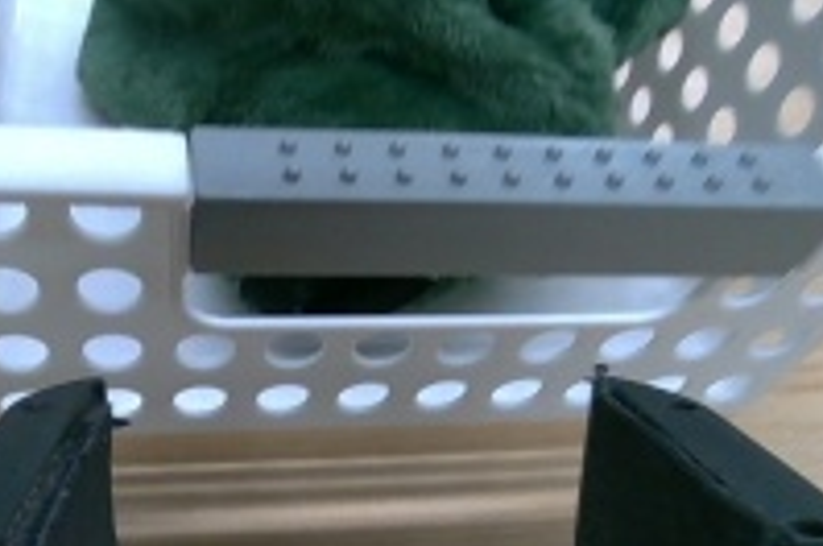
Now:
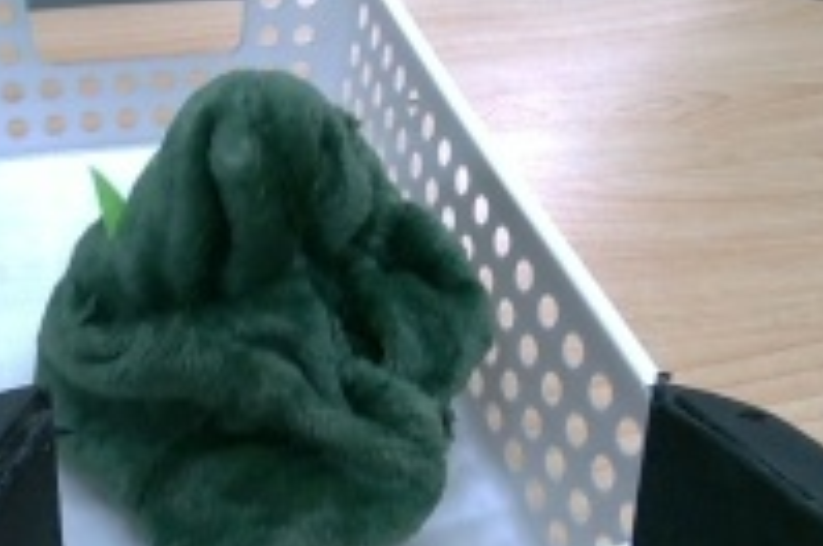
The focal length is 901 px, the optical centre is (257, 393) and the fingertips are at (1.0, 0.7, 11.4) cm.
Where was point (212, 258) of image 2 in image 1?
out of view
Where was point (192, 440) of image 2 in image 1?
[276, 60]
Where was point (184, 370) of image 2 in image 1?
out of view
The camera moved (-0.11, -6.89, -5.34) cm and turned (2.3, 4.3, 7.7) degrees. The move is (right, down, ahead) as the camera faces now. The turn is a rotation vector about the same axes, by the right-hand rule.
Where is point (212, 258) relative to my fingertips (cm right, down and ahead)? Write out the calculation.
Same point in image 1: out of view, so can't triangulate
Depth: about 21.3 cm
Right of the camera = (x - centre x) * depth / focal length = (212 - 257) * 21.3 / 901 = -1.1 cm
Down from the camera = (y - centre y) * depth / focal length = (258 - 393) * 21.3 / 901 = -3.2 cm
From the fingertips = (right, down, depth) - fingertips = (-1.1, -3.2, 21.3) - (1.0, 0.7, 11.4) = (-2.1, -3.9, 9.9) cm
Between the fingers? no
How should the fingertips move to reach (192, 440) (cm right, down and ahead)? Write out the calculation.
Same point in image 1: (276, 60)
Lens distortion: small
With the camera's turn undone = (276, 60) rotated by (-2.3, -4.3, -7.7) degrees = (167, 104)
Disparity in y = 104 - 440 = -336 px
Pixels from centre = 104 - 393 = -289 px
Depth = (focal length * move down - pixels from centre * move ahead) / disparity = (901 * (-6.89) - (-289) * (-5.34)) / (-336) = (-6207.89 - 1543.26) / (-336) = -7751.15 / (-336) = 23.1 cm
Right of the camera = (x - centre x) * depth / focal length = (192 - 257) * 23.1 / 901 = -1.7 cm
Down from the camera = (y - centre y) * depth / focal length = (440 - 393) * 23.1 / 901 = 1.2 cm
From the fingertips = (right, down, depth) - fingertips = (-1.7, 1.2, 23.1) - (1.0, 0.7, 11.4) = (-2.7, 0.5, 11.7) cm
Between the fingers? no
